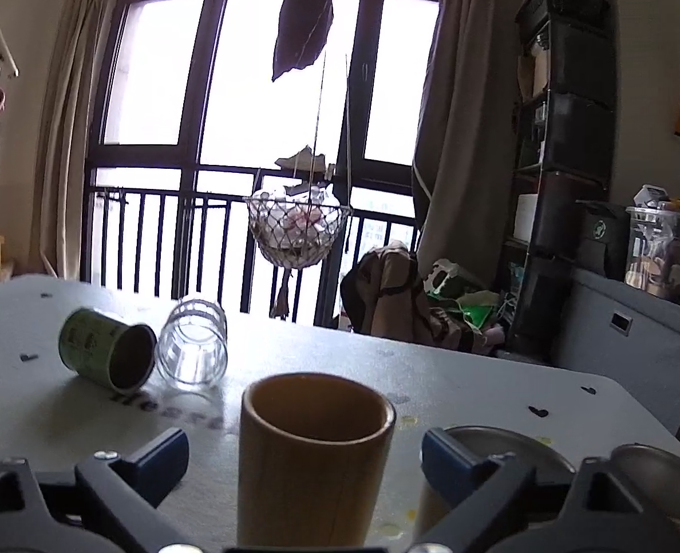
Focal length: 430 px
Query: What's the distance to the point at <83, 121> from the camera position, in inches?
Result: 79.4in
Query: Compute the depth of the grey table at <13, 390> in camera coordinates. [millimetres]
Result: 320mm
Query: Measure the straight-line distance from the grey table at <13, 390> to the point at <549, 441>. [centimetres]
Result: 55.7cm
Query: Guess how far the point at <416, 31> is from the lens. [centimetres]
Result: 189.5cm
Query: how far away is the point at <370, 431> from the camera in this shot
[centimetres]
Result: 18.9cm
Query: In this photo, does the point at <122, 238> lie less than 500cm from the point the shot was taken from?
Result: Yes
